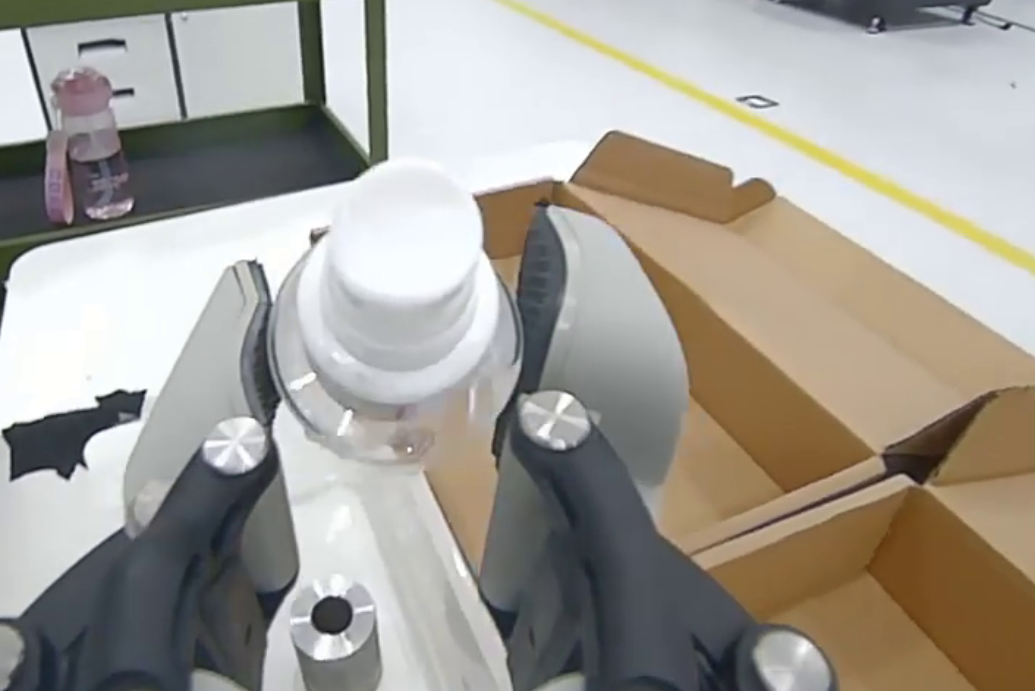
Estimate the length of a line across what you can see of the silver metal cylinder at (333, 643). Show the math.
Real span ≈ 3.6 cm
Endpoints: (293, 647), (378, 639)
Apparent span = sqrt((378 - 293)^2 + (647 - 639)^2) = 85 px
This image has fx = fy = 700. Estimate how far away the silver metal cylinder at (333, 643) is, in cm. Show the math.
Distance = focal length * real span / apparent span = 700 * 3.6 / 85 = 29.6 cm
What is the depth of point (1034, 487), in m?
0.35
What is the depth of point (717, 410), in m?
0.44
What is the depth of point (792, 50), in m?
3.13
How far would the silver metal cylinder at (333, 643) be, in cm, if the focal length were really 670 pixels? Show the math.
Distance = focal length * real span / apparent span = 670 * 3.6 / 85 = 28.4 cm
